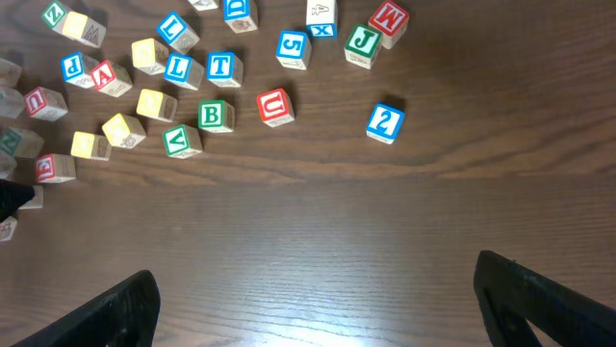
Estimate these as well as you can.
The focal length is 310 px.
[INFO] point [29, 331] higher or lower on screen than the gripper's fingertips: lower
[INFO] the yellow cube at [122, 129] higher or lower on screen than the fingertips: higher
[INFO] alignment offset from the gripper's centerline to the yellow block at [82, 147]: left: 27 centimetres, down: 6 centimetres
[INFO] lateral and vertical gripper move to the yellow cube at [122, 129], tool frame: left: 22 centimetres, down: 4 centimetres
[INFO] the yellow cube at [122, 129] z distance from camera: 37 centimetres
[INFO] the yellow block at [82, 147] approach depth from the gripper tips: 28 centimetres
